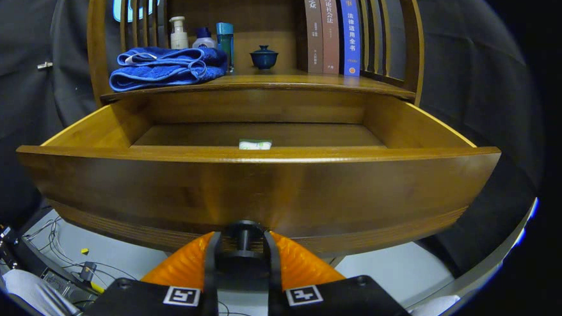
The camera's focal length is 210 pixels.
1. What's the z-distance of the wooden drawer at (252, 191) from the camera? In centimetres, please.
12.1
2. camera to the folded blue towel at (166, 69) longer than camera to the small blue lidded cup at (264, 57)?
No.
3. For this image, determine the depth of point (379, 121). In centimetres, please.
36.9
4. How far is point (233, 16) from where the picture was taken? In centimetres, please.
45.0
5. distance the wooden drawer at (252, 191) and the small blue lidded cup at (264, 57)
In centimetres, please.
42.4
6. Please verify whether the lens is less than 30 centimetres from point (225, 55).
No.
